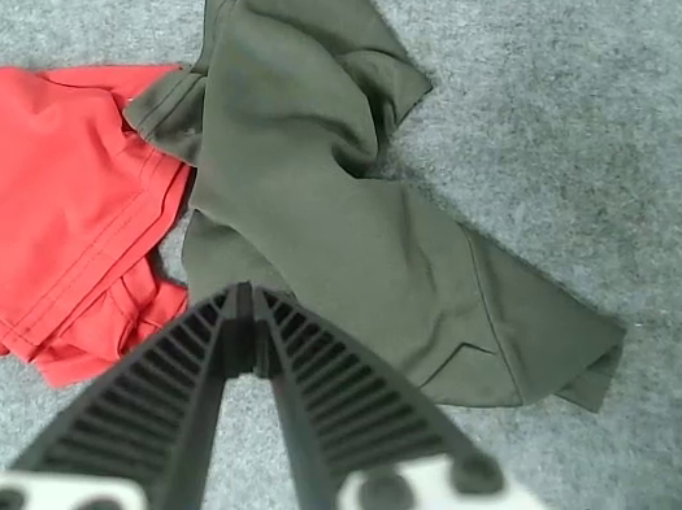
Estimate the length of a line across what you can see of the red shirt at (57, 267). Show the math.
True span ~ 18.6 cm
Opposite edges: (54, 71), (59, 386)
Apparent span = sqrt((59 - 54)**2 + (386 - 71)**2) = 315 px
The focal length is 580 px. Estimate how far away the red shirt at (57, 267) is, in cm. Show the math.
Distance from the camera = focal length * true span / apparent span = 580 * 18.6 / 315 = 34.2 cm
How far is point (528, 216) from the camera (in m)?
0.294
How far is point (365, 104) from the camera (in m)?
0.286
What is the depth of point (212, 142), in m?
0.273
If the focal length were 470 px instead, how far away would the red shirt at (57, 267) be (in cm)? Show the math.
Distance from the camera = focal length * true span / apparent span = 470 * 18.6 / 315 = 27.8 cm
